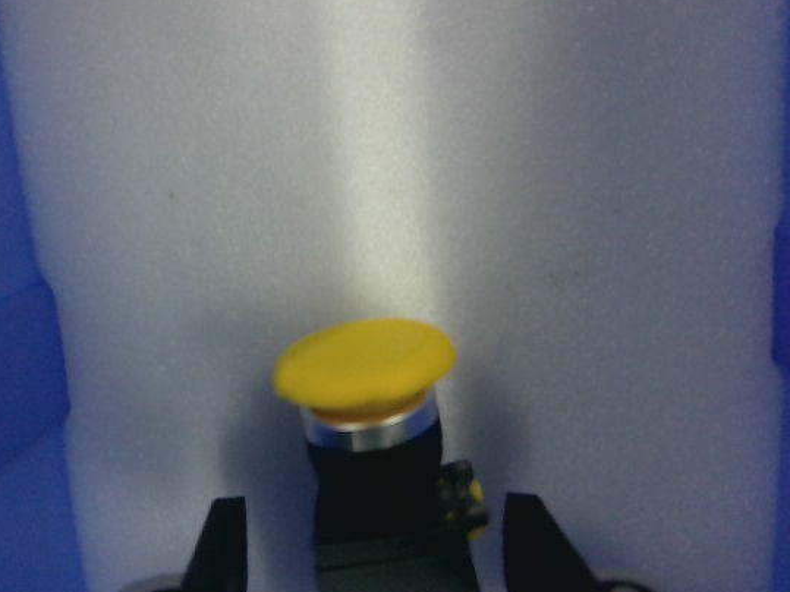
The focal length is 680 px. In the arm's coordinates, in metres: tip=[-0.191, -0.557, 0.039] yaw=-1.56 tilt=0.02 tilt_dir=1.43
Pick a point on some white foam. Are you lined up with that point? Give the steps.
White foam: pixel (507, 139)
Going straight down, the gripper lands at: (374, 531)
Gap right in the image ≈ 0.032 m
Gap up in the image ≈ 0.090 m
Image right, in the arm's axes = (cos(yaw), sin(yaw)) = (cos(-1.56), sin(-1.56)) = (0.011, -1.000)
Image up, in the arm's axes = (-sin(yaw), cos(yaw)) = (1.000, 0.011)
Move = gap right × image right + gap up × image up = 0.032 × (0.011, -1.000) + 0.090 × (1.000, 0.011) = (0.090, -0.031) m
New position = tip + move = (-0.191, -0.557) + (0.090, -0.031) = (-0.101, -0.588) m
Distance to move = √(0.090² + (-0.031)²) = 0.095 m
Lined up (within 0.02 m)? 0.095 ≥ 0.02, so no
